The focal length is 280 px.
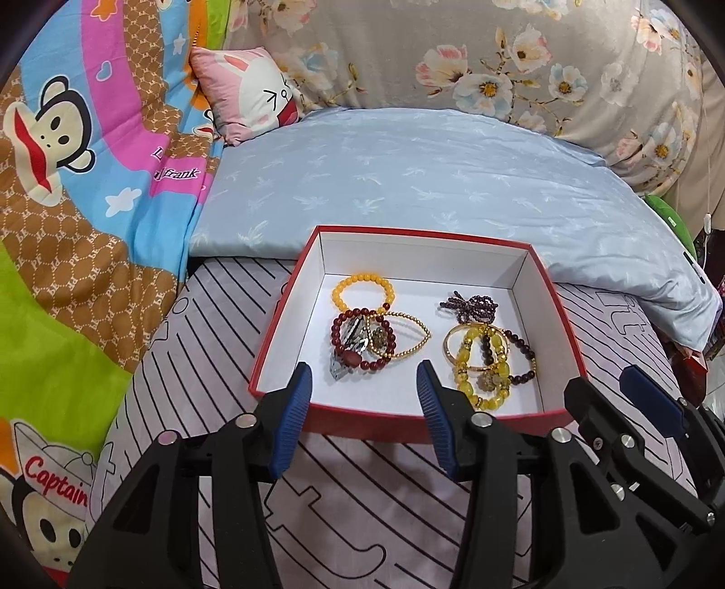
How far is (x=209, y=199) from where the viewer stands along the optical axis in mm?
390

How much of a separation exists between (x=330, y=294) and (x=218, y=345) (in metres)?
0.128

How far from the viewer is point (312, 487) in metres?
0.159

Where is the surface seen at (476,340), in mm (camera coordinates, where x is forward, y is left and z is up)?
(247, -108, -44)

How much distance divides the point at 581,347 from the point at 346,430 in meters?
0.256

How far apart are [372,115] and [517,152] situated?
466 mm

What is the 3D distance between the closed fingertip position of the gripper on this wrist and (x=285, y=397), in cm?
4.8

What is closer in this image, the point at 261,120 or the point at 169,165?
the point at 169,165

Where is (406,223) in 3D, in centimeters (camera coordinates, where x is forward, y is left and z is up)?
(32.9, -5.3, 8.6)

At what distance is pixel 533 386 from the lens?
20.7 centimetres

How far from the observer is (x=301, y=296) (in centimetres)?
24.1

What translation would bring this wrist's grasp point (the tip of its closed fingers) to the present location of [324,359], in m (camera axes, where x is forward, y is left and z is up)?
(0.107, 0.033, -0.022)

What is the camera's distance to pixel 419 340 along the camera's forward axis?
9.82 inches

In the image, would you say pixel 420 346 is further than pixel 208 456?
Yes

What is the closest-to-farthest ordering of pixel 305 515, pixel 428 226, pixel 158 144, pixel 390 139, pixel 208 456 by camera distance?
1. pixel 208 456
2. pixel 305 515
3. pixel 428 226
4. pixel 158 144
5. pixel 390 139

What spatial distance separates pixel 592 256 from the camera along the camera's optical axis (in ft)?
0.969

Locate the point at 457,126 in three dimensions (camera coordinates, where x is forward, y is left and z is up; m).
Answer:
(0.733, -0.302, 0.532)

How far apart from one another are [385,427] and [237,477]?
4.60 inches

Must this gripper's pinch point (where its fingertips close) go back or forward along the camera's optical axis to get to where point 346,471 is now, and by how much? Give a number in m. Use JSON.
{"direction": "forward", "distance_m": 0.038}

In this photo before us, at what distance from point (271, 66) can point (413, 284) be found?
87.9cm

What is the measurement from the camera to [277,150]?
54.7 centimetres

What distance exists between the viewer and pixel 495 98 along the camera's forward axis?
0.731 meters

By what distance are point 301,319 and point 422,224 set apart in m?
0.187

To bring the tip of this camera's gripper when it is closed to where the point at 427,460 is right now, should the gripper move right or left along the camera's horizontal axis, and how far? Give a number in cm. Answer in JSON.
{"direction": "right", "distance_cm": 4.7}

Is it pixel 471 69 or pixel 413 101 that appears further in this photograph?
pixel 413 101

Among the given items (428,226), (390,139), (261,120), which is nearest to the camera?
(428,226)

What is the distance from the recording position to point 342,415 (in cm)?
14.6
